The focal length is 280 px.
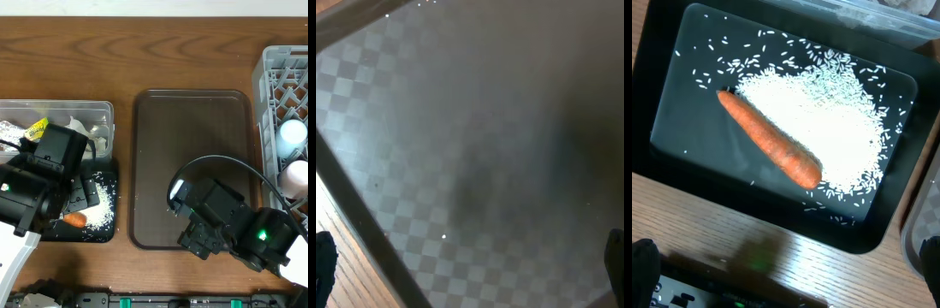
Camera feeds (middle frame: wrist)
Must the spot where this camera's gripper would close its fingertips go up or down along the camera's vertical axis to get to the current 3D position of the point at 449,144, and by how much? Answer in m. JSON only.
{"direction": "up", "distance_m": 0.042}

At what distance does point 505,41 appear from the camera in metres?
0.21

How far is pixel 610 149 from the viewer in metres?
0.23

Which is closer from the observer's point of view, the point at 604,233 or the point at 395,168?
the point at 395,168

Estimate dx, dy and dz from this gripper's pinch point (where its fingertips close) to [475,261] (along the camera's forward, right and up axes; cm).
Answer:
(11.5, 0.6, -4.7)

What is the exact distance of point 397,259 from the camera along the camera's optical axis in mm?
200

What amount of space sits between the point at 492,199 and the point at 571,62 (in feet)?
0.41

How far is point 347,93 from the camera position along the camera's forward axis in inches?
7.63

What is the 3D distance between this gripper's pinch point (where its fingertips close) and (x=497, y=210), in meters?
0.12

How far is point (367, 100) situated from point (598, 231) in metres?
0.20

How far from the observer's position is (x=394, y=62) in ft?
0.65

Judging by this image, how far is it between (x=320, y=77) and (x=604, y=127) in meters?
0.22

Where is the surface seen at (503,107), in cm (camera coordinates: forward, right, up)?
(21.2, 2.5, 3.5)

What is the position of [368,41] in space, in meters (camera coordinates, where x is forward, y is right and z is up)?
(0.195, -0.072, 0.080)

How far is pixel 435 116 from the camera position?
20.4 centimetres

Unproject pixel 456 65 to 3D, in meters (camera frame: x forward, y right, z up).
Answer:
(0.206, -0.010, 0.066)

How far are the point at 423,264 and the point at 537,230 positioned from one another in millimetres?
90

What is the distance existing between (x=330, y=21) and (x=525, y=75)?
5.64 inches

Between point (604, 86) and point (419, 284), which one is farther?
point (604, 86)

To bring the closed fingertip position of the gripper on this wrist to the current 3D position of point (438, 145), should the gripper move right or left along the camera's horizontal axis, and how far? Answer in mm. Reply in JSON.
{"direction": "left", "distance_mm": 21}

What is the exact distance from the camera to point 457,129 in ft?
0.68

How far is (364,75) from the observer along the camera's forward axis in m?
0.20

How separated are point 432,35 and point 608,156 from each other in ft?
0.55

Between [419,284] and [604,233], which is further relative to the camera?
[604,233]

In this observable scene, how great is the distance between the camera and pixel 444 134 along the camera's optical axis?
0.674ft
